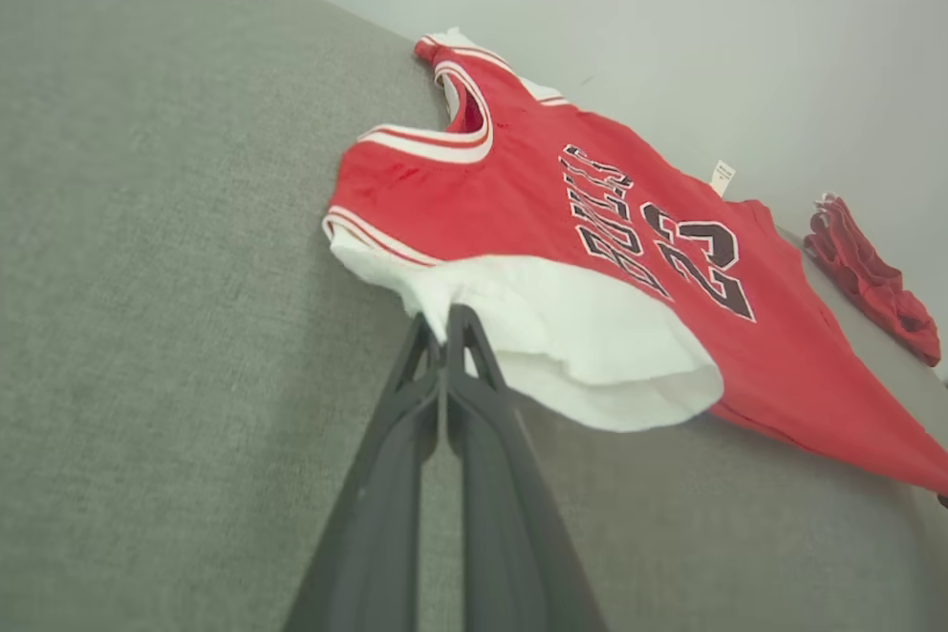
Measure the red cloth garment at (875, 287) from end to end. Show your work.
True span ≈ 20.6 cm
Edge pixels: (815, 213), (937, 363)
Span in the image = sqrt((937 - 815)^2 + (363 - 213)^2) = 193 px
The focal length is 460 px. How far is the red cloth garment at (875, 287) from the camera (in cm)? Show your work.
Depth = focal length * true span / span in the image = 460 * 20.6 / 193 = 49.1 cm
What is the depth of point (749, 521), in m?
0.23
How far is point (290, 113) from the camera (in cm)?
24.4
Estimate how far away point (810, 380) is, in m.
0.29
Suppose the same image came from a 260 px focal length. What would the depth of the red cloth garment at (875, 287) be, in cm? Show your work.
Depth = focal length * true span / span in the image = 260 * 20.6 / 193 = 27.8 cm
